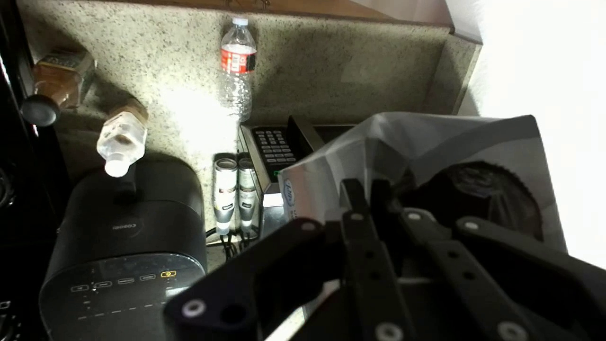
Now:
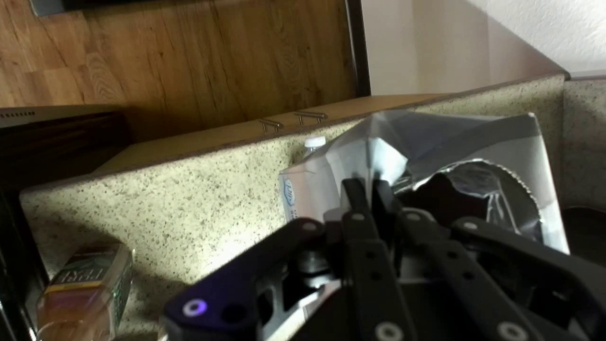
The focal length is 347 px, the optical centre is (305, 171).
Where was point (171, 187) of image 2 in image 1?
[129, 22]
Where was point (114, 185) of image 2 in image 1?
[87, 8]
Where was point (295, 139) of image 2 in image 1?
[228, 15]
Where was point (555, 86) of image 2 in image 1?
[440, 35]
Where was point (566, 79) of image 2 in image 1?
[450, 32]
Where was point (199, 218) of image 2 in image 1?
[146, 51]
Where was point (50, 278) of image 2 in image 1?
[35, 61]
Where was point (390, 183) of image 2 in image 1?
moved
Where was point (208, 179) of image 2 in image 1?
[157, 24]
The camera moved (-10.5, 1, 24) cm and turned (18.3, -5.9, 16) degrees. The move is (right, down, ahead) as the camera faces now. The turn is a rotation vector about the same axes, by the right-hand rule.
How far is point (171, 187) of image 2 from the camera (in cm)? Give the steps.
In image 1: (129, 22)
Lens distortion: small
Without the rotation = (129, 22) rotated by (-18.3, 5.9, -16) degrees = (164, 186)
Parallax in x = 164 - 171 = -7 px, too small to triangulate
Depth: about 44.3 cm
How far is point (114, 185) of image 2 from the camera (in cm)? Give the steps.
In image 1: (87, 8)
Lens distortion: small
Without the rotation = (87, 8) rotated by (-18.3, 5.9, -16) degrees = (128, 185)
Parallax in x = 128 - 114 = 14 px
Pixels from centre = 128 - 305 = -177 px
Depth = (focal length * move right - pixels from centre * move ahead) / parallax = (347 * (-10.5) - (-177) * 24) / 14 = (-3643.5 - (-4248)) / 14 = 604.5 / 14 = 43.2 cm
